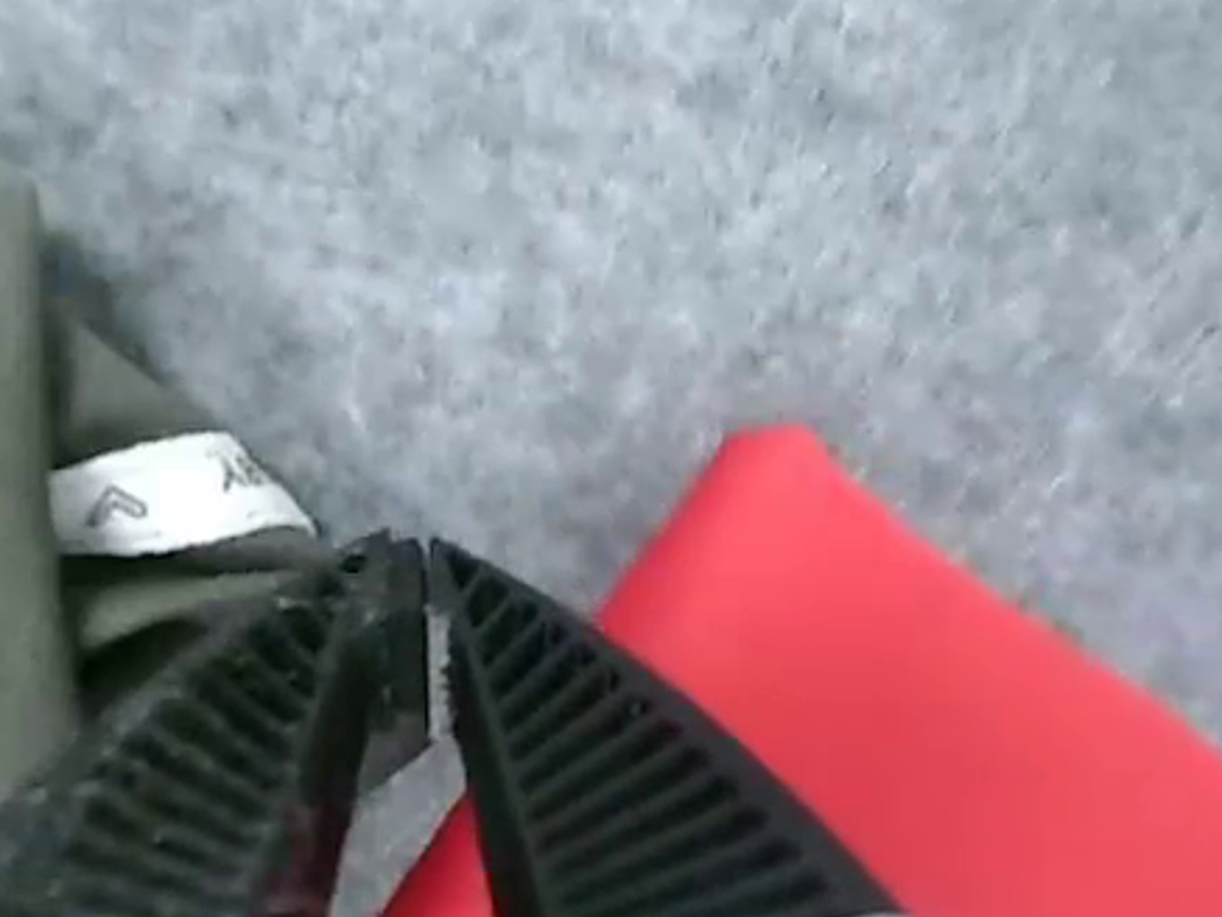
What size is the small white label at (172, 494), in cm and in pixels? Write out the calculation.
Real size ≈ 2.1 cm
Endpoints: (51, 511), (273, 480)
Size in the image = √((273 - 51)² + (511 - 480)²) = 224 px
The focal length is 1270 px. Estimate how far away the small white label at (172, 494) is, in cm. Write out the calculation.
Depth = focal length × real size / size in the image = 1270 × 2.1 / 224 = 11.9 cm
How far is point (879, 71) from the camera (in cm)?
13.0
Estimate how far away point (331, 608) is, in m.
0.119
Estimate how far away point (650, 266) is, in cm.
13.0
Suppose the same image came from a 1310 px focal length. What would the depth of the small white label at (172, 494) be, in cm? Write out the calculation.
Depth = focal length × real size / size in the image = 1310 × 2.1 / 224 = 12.3 cm
